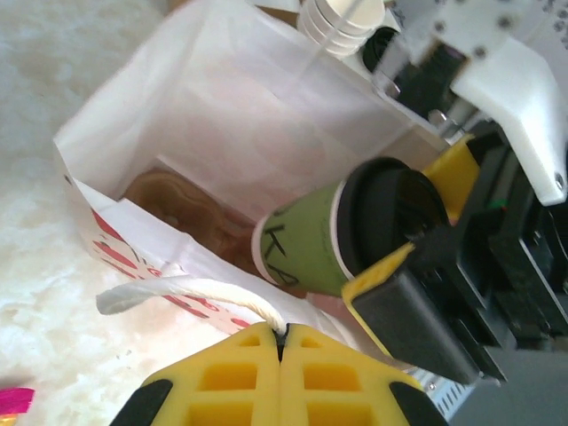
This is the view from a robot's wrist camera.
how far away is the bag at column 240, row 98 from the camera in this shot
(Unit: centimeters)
Approx. 25.7 centimeters.
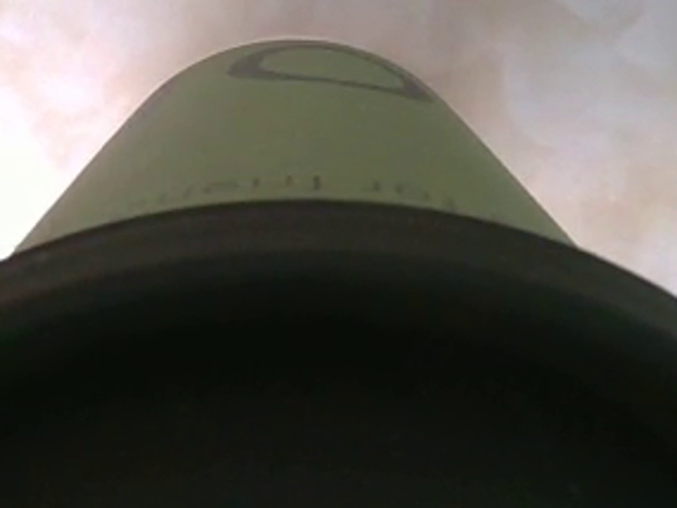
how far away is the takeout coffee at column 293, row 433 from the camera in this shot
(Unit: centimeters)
Approx. 5.8 centimeters.
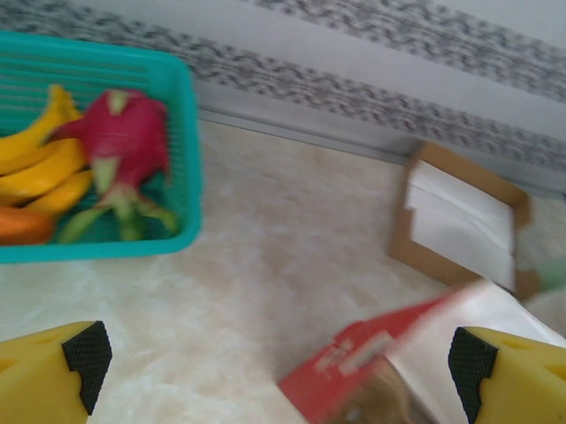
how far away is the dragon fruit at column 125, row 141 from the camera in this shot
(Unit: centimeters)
Approx. 36.2 centimeters.
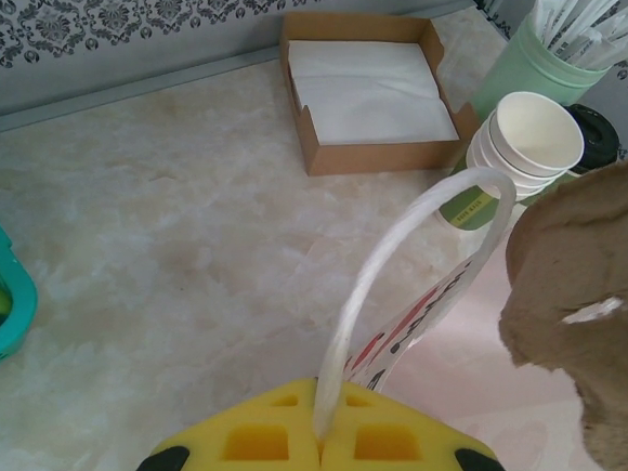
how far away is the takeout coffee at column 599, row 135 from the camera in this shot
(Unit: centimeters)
Approx. 45.3 centimeters.
